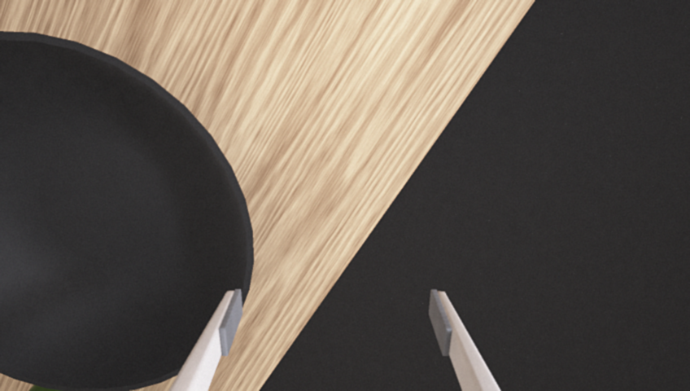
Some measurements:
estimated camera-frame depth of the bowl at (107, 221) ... 214 mm
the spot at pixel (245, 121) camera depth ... 201 mm
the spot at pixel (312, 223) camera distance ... 219 mm
